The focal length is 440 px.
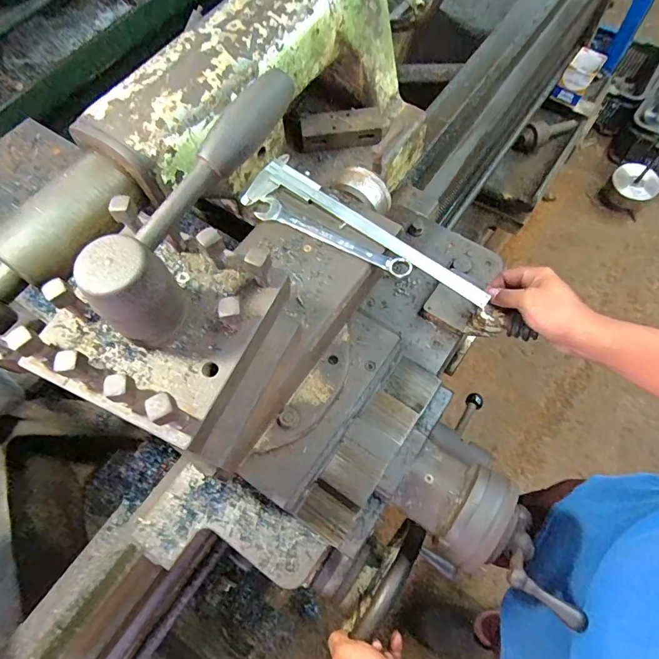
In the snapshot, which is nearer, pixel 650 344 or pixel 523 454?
pixel 650 344

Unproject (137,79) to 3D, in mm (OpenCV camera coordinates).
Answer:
(-185, -241, 422)

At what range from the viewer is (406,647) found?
1219 millimetres

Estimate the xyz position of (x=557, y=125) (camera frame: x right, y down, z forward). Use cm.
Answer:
(65.2, -58.2, 125.5)

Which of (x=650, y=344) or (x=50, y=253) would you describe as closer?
(x=50, y=253)

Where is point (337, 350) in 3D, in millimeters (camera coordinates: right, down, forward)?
(8, 23, 476)

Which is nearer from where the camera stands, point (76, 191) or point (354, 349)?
point (76, 191)

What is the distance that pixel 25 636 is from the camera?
484 mm

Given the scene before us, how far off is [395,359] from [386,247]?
136 mm

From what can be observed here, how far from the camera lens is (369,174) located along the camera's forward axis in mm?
488

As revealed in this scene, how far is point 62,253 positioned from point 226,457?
23.0cm

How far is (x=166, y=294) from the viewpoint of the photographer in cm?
27.0

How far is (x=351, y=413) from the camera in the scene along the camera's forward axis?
470 mm

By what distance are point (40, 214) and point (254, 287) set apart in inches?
8.56

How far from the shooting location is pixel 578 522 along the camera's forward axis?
557mm

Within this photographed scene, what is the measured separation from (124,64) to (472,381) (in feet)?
6.494

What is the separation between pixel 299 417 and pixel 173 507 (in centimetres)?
17.8

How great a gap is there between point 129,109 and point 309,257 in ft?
0.702

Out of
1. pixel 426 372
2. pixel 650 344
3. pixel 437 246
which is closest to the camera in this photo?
pixel 650 344

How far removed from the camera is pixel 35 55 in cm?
170.0

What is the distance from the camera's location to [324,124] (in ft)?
2.011

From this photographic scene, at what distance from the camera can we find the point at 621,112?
1708 mm

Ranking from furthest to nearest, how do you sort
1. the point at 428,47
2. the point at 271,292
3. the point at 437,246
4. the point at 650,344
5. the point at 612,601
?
the point at 428,47, the point at 437,246, the point at 650,344, the point at 612,601, the point at 271,292
